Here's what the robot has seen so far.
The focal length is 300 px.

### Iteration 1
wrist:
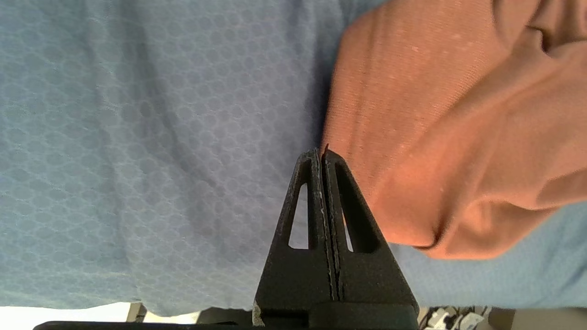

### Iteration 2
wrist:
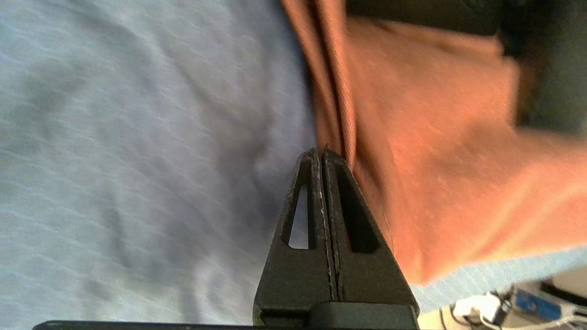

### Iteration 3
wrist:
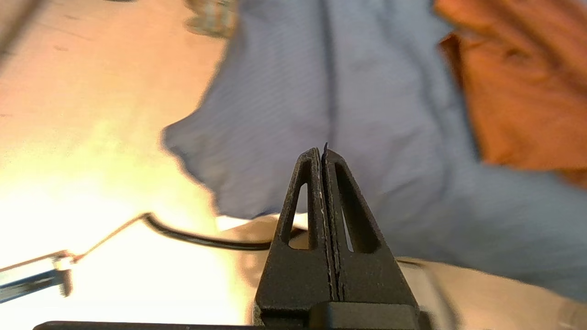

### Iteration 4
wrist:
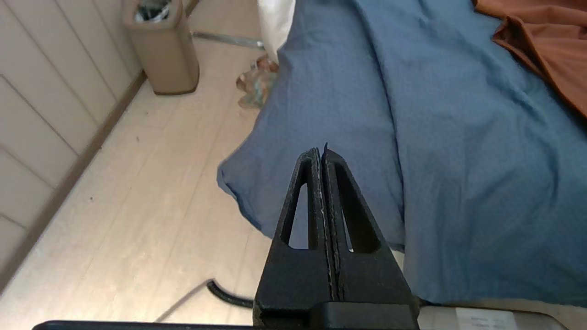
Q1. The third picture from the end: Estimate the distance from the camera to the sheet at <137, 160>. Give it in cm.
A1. 10.3 cm

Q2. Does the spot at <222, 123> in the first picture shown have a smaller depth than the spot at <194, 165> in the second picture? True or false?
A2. False

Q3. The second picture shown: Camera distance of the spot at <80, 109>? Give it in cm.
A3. 9.3 cm

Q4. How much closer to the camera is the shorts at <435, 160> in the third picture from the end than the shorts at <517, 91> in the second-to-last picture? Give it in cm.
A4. 27.0 cm

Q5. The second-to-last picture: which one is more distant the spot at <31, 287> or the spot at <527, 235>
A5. The spot at <31, 287>

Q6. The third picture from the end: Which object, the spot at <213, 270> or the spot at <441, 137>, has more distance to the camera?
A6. The spot at <441, 137>

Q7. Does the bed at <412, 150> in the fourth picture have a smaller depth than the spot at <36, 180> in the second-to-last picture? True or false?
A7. True

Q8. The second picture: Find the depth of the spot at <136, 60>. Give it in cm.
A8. 9.8 cm

